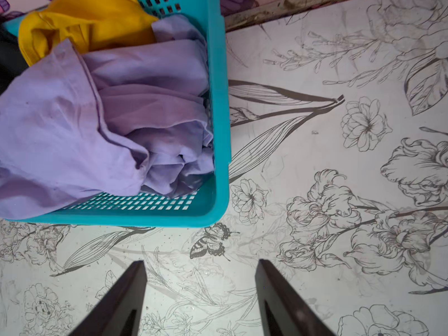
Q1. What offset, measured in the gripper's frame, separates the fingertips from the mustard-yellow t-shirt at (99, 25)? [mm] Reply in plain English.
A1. Measured from the fingertips in the gripper frame, the mustard-yellow t-shirt lies 116 millimeters to the left, 124 millimeters up and 192 millimeters forward.

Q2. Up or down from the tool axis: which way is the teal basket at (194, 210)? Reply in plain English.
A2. In the end effector's frame, pointing straight at the teal basket at (194, 210) requires the gripper to move down.

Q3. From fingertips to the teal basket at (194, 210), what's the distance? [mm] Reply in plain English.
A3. Distance from the fingertips to the teal basket: 115 millimeters.

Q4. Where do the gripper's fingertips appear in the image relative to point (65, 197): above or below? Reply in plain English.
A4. The gripper's fingertips appear below point (65, 197) in the image.

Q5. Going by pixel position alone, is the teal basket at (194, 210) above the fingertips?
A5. Yes.

